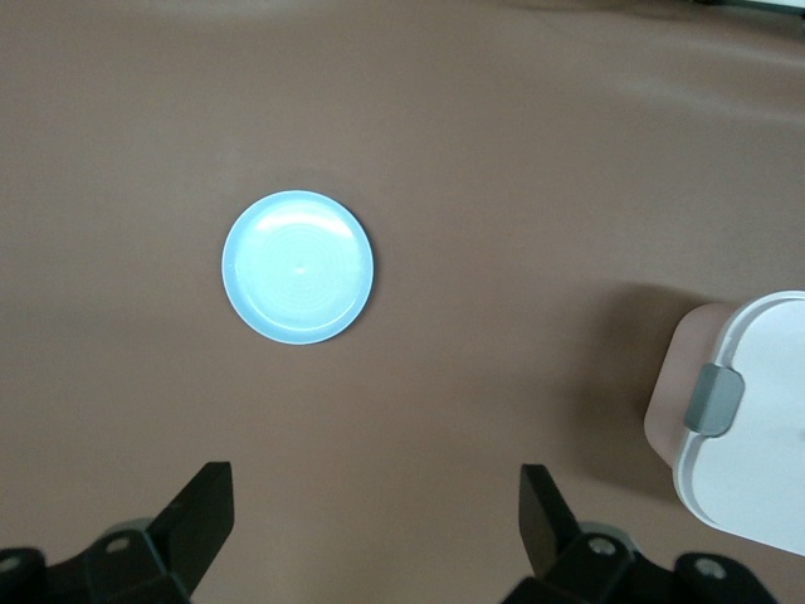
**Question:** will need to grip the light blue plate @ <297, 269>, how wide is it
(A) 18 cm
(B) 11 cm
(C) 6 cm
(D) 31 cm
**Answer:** (A)

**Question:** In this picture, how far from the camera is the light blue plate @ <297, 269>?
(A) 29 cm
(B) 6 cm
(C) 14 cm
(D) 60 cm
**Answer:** (D)

